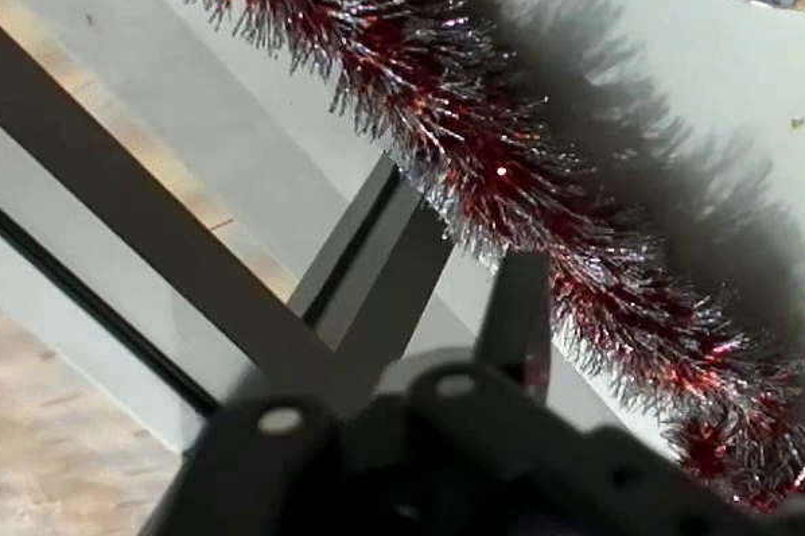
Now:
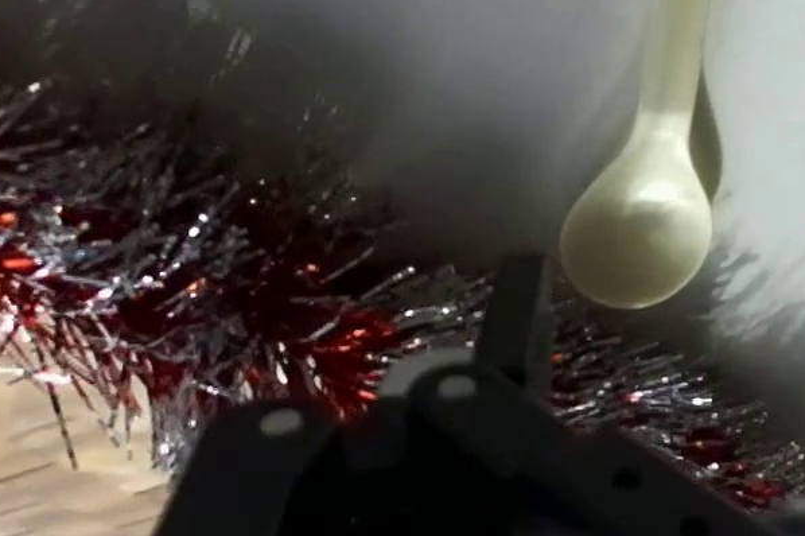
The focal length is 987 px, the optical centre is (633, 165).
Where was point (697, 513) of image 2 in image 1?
on the gripper
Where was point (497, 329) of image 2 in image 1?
on the gripper
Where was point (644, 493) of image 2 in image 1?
on the gripper
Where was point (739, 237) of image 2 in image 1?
out of view
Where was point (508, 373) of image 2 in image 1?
on the gripper
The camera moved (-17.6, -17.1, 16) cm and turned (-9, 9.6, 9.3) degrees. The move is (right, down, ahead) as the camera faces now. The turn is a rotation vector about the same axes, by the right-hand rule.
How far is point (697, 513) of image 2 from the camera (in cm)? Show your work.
Match in image 1: it moves with the camera, so can't triangulate
Depth: about 8.7 cm
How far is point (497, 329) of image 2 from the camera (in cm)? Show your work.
Match in image 1: it moves with the camera, so can't triangulate
Depth: about 13.1 cm
